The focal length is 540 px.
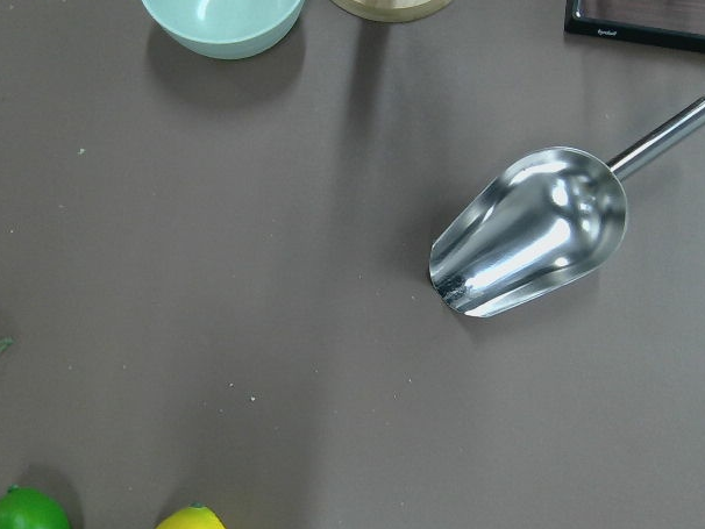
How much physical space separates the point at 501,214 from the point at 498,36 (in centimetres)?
17.0

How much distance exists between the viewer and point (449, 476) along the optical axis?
390mm

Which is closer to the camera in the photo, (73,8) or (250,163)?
(250,163)

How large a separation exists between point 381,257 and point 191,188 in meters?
0.16

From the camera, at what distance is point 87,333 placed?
41.0cm

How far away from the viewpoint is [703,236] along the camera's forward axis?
1.400ft

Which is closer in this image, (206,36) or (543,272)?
(543,272)

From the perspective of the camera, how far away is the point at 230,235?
0.43 m

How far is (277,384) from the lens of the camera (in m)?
0.40

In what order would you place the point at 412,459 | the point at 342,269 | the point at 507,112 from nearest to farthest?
the point at 412,459 < the point at 342,269 < the point at 507,112

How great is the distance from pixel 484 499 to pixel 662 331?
18.6 centimetres

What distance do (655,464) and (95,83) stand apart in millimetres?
534

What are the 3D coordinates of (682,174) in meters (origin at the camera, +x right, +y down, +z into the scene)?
(0.267, -0.073, 0.437)

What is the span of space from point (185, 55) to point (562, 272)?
355 millimetres

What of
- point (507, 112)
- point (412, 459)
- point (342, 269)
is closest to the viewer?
point (412, 459)

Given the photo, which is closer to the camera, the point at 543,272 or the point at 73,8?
the point at 543,272

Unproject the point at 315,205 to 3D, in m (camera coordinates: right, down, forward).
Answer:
(-0.029, -0.048, 0.432)

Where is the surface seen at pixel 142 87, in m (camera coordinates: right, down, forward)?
(-0.177, -0.149, 0.454)

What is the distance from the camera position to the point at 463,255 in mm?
405

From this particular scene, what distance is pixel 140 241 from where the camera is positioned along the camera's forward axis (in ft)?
1.40

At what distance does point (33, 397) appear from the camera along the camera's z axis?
40.0cm

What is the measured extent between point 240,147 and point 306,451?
246 millimetres

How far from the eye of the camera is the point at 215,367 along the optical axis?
15.96 inches
